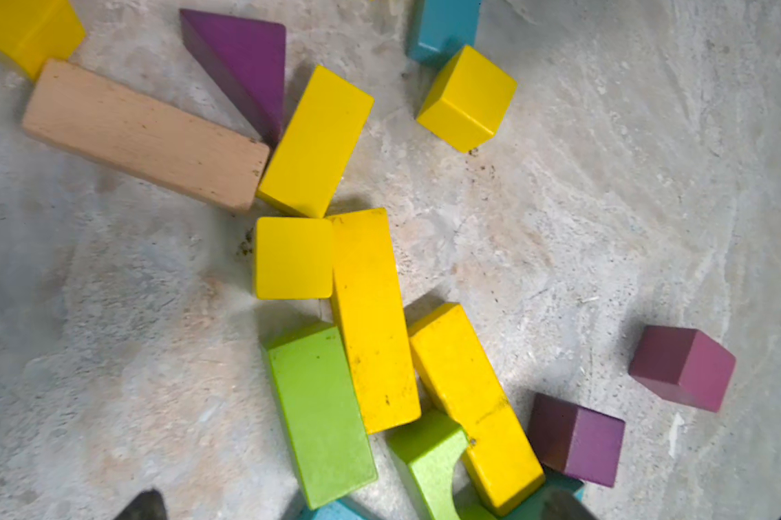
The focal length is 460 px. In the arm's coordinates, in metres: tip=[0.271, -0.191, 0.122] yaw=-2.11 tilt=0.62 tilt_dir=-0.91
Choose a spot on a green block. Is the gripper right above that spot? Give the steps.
Green block: pixel (318, 417)
Going straight down, the gripper lands at: (297, 408)
Offset right in the image: about 0.008 m
Offset up in the image: about -0.003 m
Image right, in the arm's axes = (cos(yaw), sin(yaw)) = (cos(-2.11), sin(-2.11)) = (-0.513, -0.858)
Image up, in the arm's axes = (-sin(yaw), cos(yaw)) = (0.858, -0.513)
Move = offset right * image right + offset up * image up = 0.008 * (-0.513, -0.858) + (-0.003) * (0.858, -0.513) = (-0.007, -0.005) m
Target = tip + move = (0.271, -0.191) + (-0.007, -0.005) = (0.264, -0.196) m
Length of the move = sqrt((-0.007)^2 + (-0.005)^2) = 0.009 m
Lined up (within 0.02 m)? 0.009 < 0.02, so yes
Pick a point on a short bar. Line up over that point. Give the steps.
Short bar: pixel (315, 142)
Going straight down, the gripper lands at: (297, 408)
Offset right in the image: about 0.007 m
Offset up in the image: about 0.102 m
Image right, in the arm's axes = (cos(yaw), sin(yaw)) = (cos(-2.11), sin(-2.11)) = (-0.513, -0.858)
Image up, in the arm's axes = (-sin(yaw), cos(yaw)) = (0.858, -0.513)
Move = offset right * image right + offset up * image up = 0.007 * (-0.513, -0.858) + 0.102 * (0.858, -0.513) = (0.084, -0.058) m
Target = tip + move = (0.271, -0.191) + (0.084, -0.058) = (0.355, -0.249) m
Length of the move = sqrt(0.084^2 + (-0.058)^2) = 0.102 m
Lined up before moving (within 0.02 m)? 0.102 >= 0.02, so no
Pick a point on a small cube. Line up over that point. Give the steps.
Small cube: pixel (292, 257)
Going straight down, the gripper lands at: (297, 408)
Offset right in the image: about -0.003 m
Offset up in the image: about 0.054 m
Image right, in the arm's axes = (cos(yaw), sin(yaw)) = (cos(-2.11), sin(-2.11)) = (-0.513, -0.858)
Image up, in the arm's axes = (-sin(yaw), cos(yaw)) = (0.858, -0.513)
Move = offset right * image right + offset up * image up = -0.003 * (-0.513, -0.858) + 0.054 * (0.858, -0.513) = (0.048, -0.025) m
Target = tip + move = (0.271, -0.191) + (0.048, -0.025) = (0.319, -0.216) m
Length of the move = sqrt(0.048^2 + (-0.025)^2) = 0.054 m
Lined up before moving (within 0.02 m)? 0.054 >= 0.02, so no
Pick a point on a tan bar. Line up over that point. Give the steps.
Tan bar: pixel (143, 135)
Going straight down, the gripper lands at: (297, 408)
Offset right in the image: about -0.061 m
Offset up in the image: about 0.100 m
Image right, in the arm's axes = (cos(yaw), sin(yaw)) = (cos(-2.11), sin(-2.11)) = (-0.513, -0.858)
Image up, in the arm's axes = (-sin(yaw), cos(yaw)) = (0.858, -0.513)
Move = offset right * image right + offset up * image up = -0.061 * (-0.513, -0.858) + 0.100 * (0.858, -0.513) = (0.117, 0.001) m
Target = tip + move = (0.271, -0.191) + (0.117, 0.001) = (0.388, -0.190) m
Length of the move = sqrt(0.117^2 + 0.001^2) = 0.117 m
Lined up before moving (within 0.02 m)? 0.117 >= 0.02, so no
